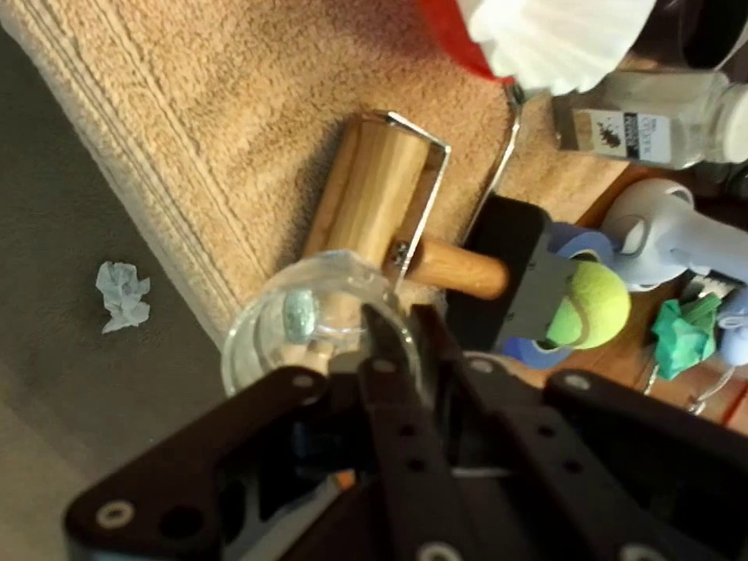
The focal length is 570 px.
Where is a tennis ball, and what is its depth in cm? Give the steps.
Location: (591, 315)
Endpoints: (577, 348), (612, 271)
Size in the image = √((612 - 577)² + (348 - 271)²) = 85 px
True size ≈ 5.8 cm
Depth = focal length · true size / size in the image = 570 · 5.8 / 85 = 38.9 cm
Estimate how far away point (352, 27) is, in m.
0.27
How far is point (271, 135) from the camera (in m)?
0.27
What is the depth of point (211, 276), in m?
0.28
